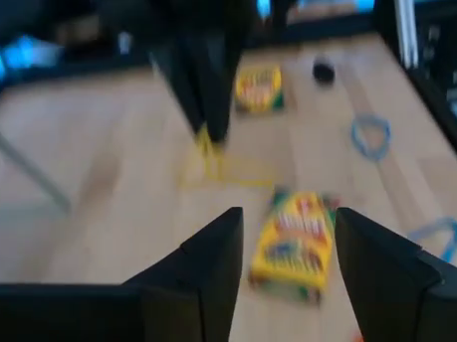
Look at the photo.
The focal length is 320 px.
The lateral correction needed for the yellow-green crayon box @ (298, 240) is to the right.
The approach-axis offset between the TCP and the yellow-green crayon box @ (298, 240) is 180 mm.
